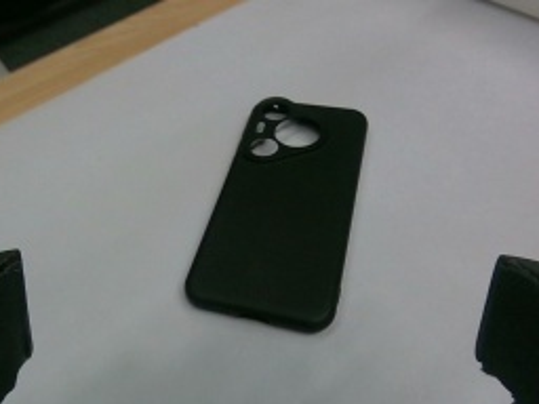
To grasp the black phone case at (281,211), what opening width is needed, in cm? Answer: ~8 centimetres
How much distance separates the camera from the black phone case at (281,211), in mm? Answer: ~260 millimetres
